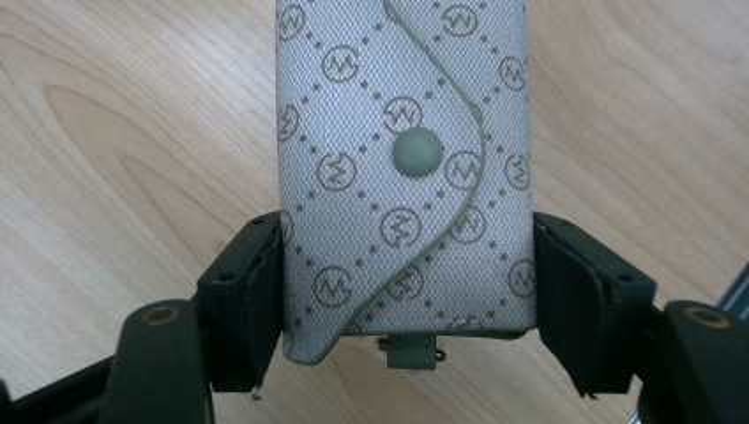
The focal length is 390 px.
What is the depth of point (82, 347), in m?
0.14
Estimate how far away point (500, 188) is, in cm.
7.5
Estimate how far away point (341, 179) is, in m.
0.07
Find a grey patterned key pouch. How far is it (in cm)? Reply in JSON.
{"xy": [401, 90], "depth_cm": 7.3}
